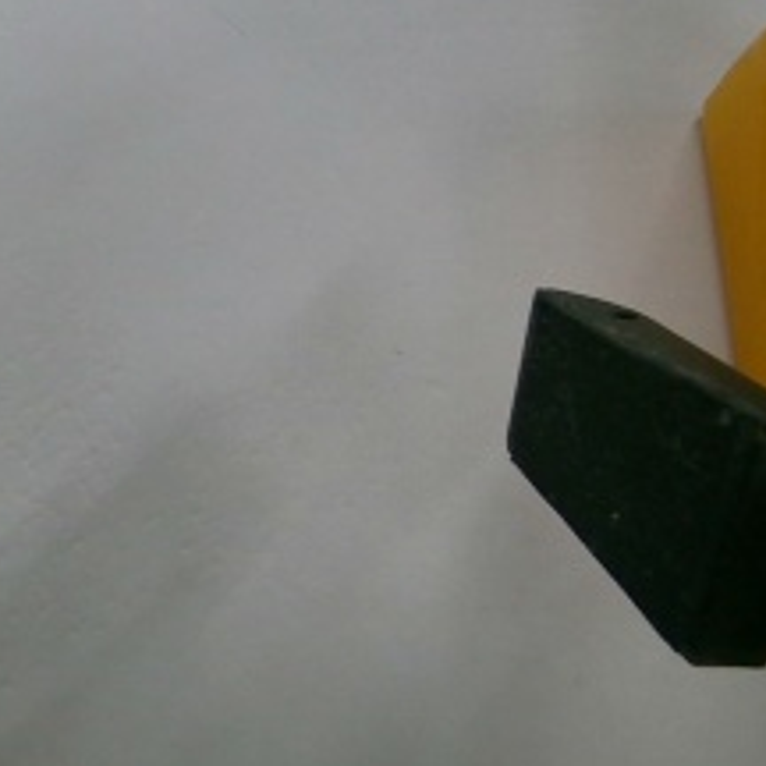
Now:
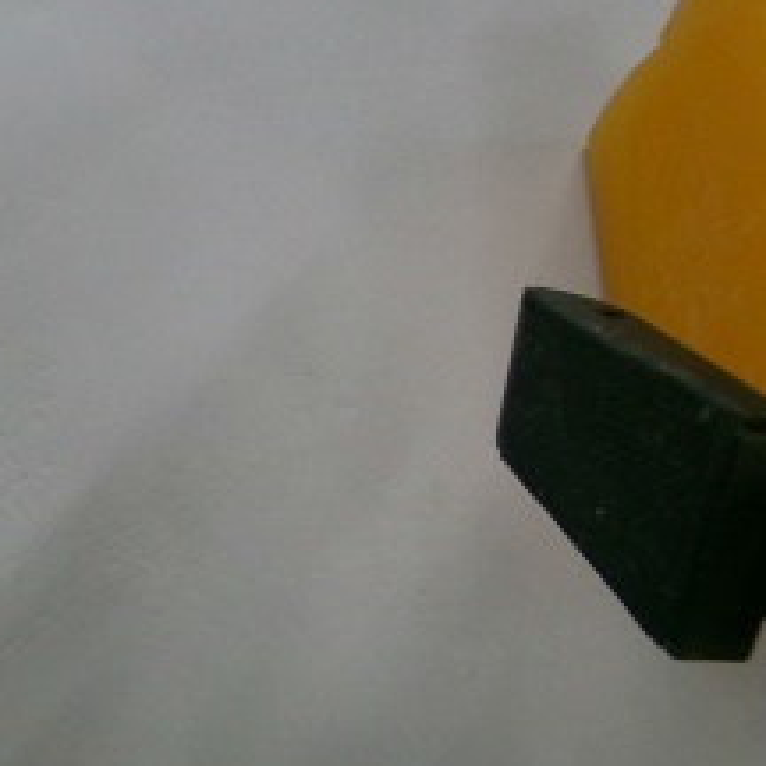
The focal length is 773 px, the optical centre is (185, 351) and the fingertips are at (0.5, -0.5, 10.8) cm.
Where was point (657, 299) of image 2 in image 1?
out of view
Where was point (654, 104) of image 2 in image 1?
out of view
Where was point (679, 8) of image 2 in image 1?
out of view
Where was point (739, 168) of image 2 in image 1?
out of view
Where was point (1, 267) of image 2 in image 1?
[40, 250]
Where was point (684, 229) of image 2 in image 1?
out of view
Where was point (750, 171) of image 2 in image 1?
out of view
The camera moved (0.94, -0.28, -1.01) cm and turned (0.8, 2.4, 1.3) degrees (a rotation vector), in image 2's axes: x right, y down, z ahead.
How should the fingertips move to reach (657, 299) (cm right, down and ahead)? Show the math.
Same point in image 1: out of view, so can't triangulate
Depth by eye ≈ 14.7 cm
Right of the camera = (x − centre x) × depth ÷ focal length = (657 − 185) × 14.7 ÷ 773 = 9.0 cm
Down from the camera = (y − centre y) × depth ÷ focal length = (299 − 351) × 14.7 ÷ 773 = -1.0 cm
From the fingertips = (right, down, depth) − fingertips = (9.0, -1.0, 14.7) − (0.5, -0.5, 10.8) = (8.5, -0.5, 3.9) cm
If I closed now, would that point be between the fingertips? no
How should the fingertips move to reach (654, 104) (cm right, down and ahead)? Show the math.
Same point in image 1: out of view, so can't triangulate
Depth by eye ≈ 15.2 cm
Right of the camera = (x − centre x) × depth ÷ focal length = (654 − 185) × 15.2 ÷ 773 = 9.2 cm
Down from the camera = (y − centre y) × depth ÷ focal length = (104 − 351) × 15.2 ÷ 773 = -4.9 cm
From the fingertips = (right, down, depth) − fingertips = (9.2, -4.9, 15.2) − (0.5, -0.5, 10.8) = (8.7, -4.4, 4.4) cm
If I closed now, would that point be between the fingertips? no
